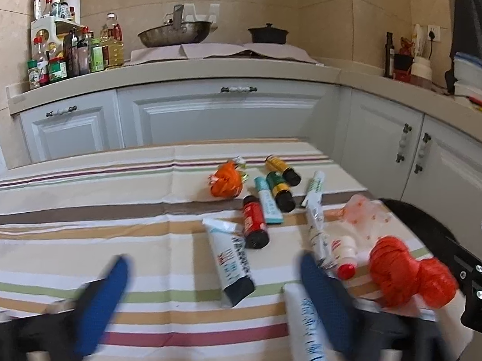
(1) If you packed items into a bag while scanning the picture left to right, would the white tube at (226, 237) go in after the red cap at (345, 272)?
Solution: No.
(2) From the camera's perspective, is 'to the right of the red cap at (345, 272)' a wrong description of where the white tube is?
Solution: Yes.
